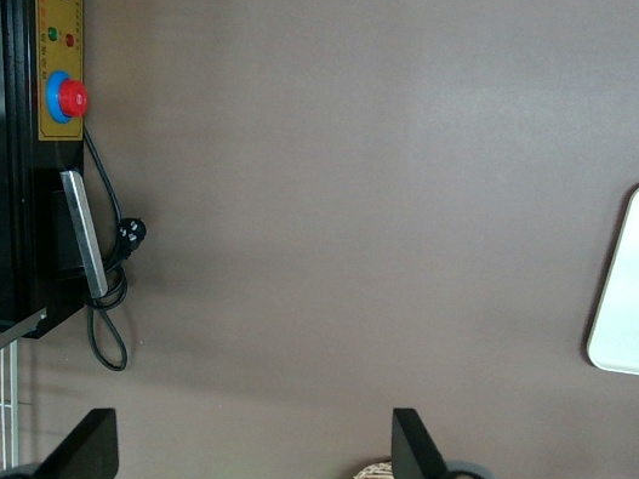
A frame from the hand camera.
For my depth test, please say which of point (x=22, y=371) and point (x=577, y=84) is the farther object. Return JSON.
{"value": "point (x=22, y=371)"}
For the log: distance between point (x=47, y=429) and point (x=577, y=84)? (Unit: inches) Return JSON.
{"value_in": 34.0}
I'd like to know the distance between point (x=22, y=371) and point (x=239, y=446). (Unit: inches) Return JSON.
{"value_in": 13.3}
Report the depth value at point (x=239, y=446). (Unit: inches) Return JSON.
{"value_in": 26.6}
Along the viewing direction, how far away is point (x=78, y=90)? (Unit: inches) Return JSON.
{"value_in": 20.4}
